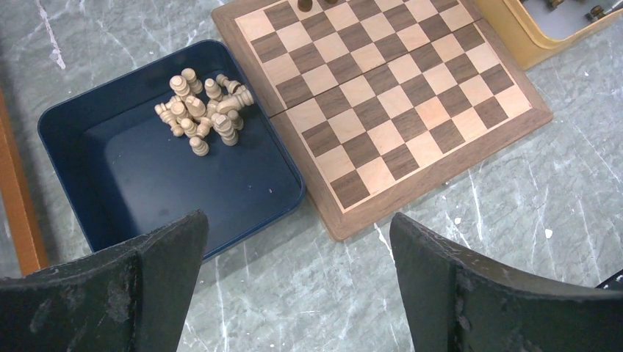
Input: Estimate the distance between the camera and the blue tray near <147, 183>. Use m. Tell me briefly.
Output: 0.328m from the camera.
Input: How far is pixel <132, 117> from where the picture was taken in m? Tell me briefly.
Output: Close to 0.340m.
Input: Please compare pixel <386, 112> and pixel <51, 310> and say which is nearer to the camera. Tell me briefly.
Output: Pixel <51, 310> is in front.
Input: Please verify whether the lens is less than 0.79m from pixel <291, 46>. Reply YES or NO.
Output: YES.
Input: What's farther from the viewpoint: pixel <419, 247> or pixel <128, 184>? Tell me briefly.
Output: Pixel <128, 184> is farther.
Input: Depth to pixel <566, 240>, please. Use m. Tell me briefly.
Output: That's 0.353m.
Input: Quick check: how far is the blue tray near <147, 183> from pixel <291, 46> in m? Tell me briefly.
Output: Approximately 0.212m.
